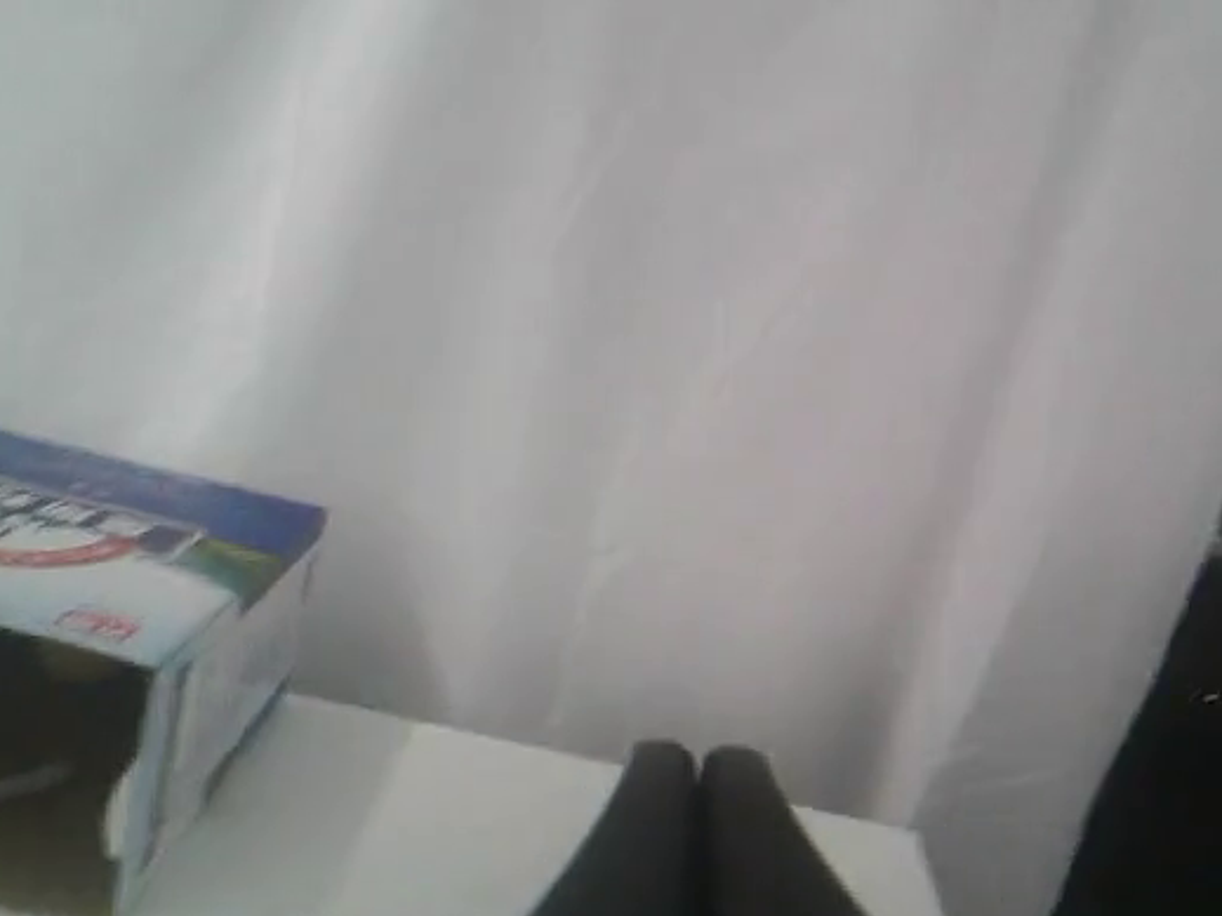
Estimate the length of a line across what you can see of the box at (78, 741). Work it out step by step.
True span ≈ 23.7 cm
Endpoints: (43, 911), (136, 466)
Apparent span = √((136 - 43)² + (911 - 466)²) = 455 px
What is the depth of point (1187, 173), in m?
0.730
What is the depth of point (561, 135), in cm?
69.6
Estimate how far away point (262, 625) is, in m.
0.597
